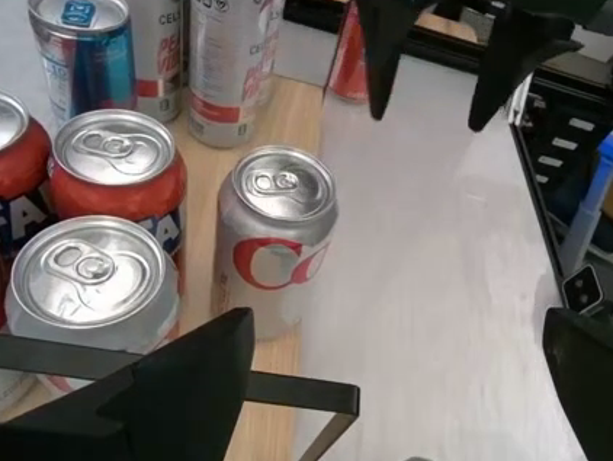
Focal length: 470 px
[request] Would you say the red can seen at [118, 173] is left or right of the gripper?
[reply] Left
[request] Would you say the silver-and-red cola can seen at [279, 210] is left or right of the gripper?
[reply] Left
[request] Would you say the blue-topped can seen at [79, 13] is left or right of the gripper?
[reply] Left
[request] In the direction the gripper is pointing, how far off is the red can seen at [118, 173]? No need to be exact.
[reply] 12 cm
[request] In the gripper's own coordinates, how far up or down is the blue-topped can seen at [79, 13] from its approach axis? No need to be exact.
[reply] Up: 9 cm
